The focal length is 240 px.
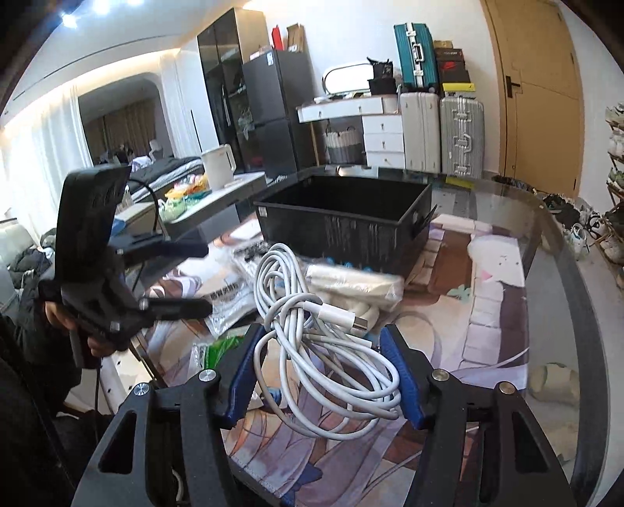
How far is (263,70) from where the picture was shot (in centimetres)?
170.7

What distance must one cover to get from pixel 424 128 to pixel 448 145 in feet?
0.73

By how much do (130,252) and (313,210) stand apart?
185 mm

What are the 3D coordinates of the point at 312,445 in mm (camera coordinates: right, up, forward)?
(-7, -108, 119)

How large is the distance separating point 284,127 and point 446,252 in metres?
2.34

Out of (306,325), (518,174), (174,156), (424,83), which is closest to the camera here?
(306,325)

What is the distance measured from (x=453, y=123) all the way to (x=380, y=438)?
6.231 feet

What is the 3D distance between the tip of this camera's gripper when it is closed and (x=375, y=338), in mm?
68

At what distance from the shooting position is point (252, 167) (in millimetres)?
2721

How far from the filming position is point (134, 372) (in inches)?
6.46

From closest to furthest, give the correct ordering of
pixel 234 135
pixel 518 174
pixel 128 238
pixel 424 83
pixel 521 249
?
pixel 128 238, pixel 521 249, pixel 424 83, pixel 518 174, pixel 234 135

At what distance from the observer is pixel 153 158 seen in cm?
307.3

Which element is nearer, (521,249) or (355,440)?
(355,440)

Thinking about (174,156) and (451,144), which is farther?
(174,156)

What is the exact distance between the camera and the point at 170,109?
2414 mm

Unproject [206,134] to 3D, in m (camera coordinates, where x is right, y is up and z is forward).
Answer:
(-1.657, 1.930, 2.692)

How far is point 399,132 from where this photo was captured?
1.61m

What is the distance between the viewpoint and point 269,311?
108 mm

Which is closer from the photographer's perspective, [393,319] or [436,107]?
[393,319]

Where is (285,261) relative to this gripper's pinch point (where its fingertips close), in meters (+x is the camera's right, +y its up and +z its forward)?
(-0.022, 0.042, 0.004)

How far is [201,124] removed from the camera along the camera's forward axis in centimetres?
262.2

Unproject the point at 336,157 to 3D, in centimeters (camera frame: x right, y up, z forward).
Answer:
(11.6, 105.5, 205.5)

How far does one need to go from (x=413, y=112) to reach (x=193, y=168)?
5.971ft

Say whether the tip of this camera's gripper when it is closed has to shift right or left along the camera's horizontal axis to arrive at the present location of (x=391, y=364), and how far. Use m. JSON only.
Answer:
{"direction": "right", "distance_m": 0.027}

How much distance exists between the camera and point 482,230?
287 millimetres

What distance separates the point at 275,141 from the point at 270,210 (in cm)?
238.6

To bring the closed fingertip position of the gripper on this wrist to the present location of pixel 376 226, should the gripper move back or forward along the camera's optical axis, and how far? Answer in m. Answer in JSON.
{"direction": "forward", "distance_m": 0.058}
